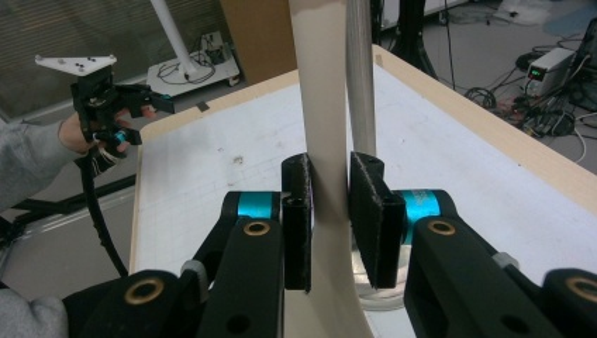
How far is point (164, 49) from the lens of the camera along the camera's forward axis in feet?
8.630

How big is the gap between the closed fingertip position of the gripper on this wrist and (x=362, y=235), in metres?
0.026

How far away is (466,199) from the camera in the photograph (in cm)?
35.7

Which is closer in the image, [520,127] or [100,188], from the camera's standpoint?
[520,127]

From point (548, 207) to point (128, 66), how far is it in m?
3.052

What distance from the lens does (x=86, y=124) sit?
42.4cm

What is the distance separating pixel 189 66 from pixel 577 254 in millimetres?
2489

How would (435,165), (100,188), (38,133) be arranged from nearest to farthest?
(435,165)
(38,133)
(100,188)

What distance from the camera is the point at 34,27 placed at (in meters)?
2.310

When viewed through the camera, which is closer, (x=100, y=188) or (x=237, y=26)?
(x=100, y=188)

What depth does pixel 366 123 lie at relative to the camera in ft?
0.747

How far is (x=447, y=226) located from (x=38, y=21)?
3.200 m

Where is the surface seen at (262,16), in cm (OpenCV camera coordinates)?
(-21.9, -95.9, 190.3)

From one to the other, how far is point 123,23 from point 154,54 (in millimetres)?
308

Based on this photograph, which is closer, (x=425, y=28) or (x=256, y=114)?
(x=256, y=114)

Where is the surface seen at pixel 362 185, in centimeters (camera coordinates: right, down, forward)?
(2.0, 0.5, 9.2)

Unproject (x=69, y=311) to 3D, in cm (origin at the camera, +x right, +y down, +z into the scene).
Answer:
(-33.4, 20.9, 44.4)

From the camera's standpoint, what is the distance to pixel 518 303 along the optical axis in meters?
0.048

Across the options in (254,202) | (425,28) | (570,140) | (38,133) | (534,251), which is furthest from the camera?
(425,28)

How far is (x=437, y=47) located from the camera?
1.962 meters

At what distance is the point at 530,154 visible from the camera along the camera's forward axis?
16.02 inches

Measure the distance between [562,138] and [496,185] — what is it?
1.202m

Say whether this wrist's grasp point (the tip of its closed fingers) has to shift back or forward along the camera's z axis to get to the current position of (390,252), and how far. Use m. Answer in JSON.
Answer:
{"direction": "back", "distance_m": 0.033}

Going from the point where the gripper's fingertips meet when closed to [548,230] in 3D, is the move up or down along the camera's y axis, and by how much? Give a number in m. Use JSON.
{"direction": "down", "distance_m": 0.053}

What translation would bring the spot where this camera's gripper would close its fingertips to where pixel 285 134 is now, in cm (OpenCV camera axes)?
(-3.1, -7.0, 42.3)

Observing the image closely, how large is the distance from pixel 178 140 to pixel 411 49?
1.174 m

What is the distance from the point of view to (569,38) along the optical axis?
1.679 metres
